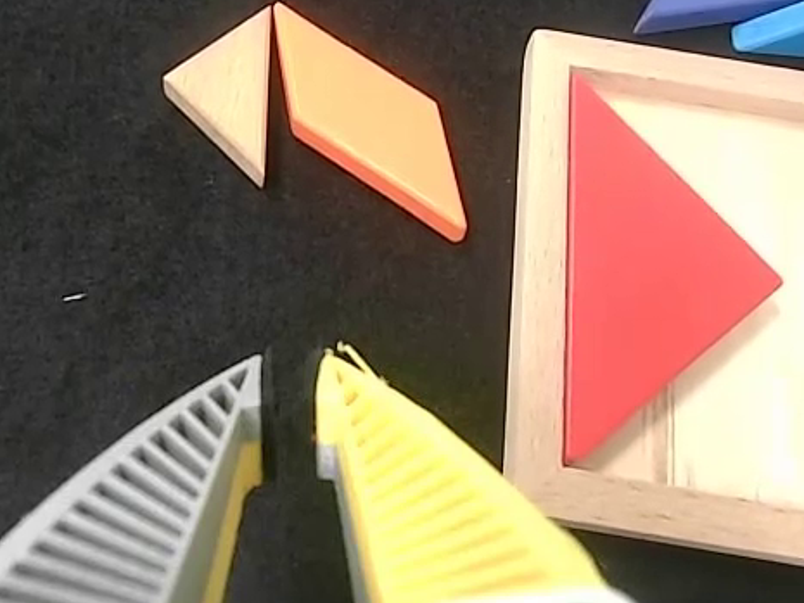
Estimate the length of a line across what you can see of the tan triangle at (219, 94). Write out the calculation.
Actual size ≈ 2.5 cm
Edges: (164, 92), (266, 96)
Size in the image = √((266 − 164)² + (96 − 92)²) = 102 px
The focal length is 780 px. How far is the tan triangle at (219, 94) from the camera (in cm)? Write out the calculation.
Depth = focal length × actual size ÷ size in the image = 780 × 2.5 ÷ 102 = 19.1 cm
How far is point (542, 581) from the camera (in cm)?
8.2
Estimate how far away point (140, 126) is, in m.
0.190
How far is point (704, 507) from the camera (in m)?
0.161
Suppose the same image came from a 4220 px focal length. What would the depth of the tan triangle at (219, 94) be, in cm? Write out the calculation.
Depth = focal length × actual size ÷ size in the image = 4220 × 2.5 ÷ 102 = 103.4 cm
